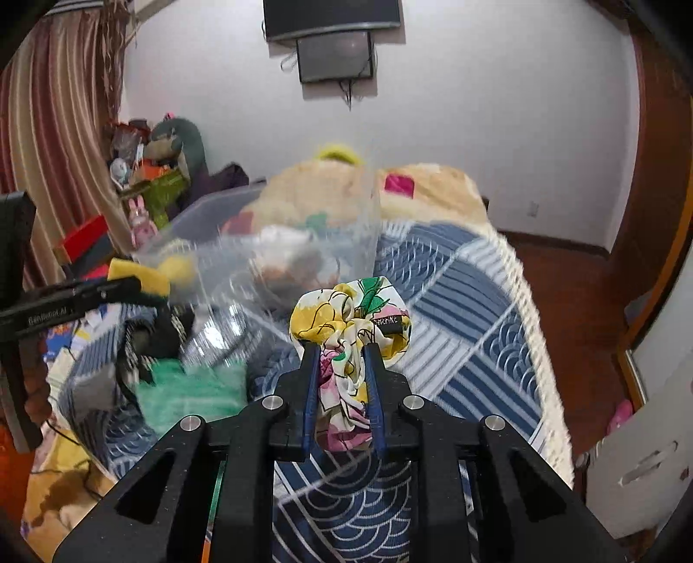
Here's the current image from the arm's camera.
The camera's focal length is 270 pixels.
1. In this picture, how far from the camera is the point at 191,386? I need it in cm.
Depth: 14.7 cm.
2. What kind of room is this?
It looks like a bedroom with a bed in the middle.
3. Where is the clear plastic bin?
The clear plastic bin is on the bed.
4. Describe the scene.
A black gripper holds a colorful printed scrunchie over a bed with a blue and white patterned cover. A clear plastic bin and some assorted cloth items sit on the bed, and another black gripper is at the left edge. Behind them are a pale wall with dark screens, striped curtains and a pile of belongings.
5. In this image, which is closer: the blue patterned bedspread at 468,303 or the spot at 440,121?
The blue patterned bedspread at 468,303, it seems.
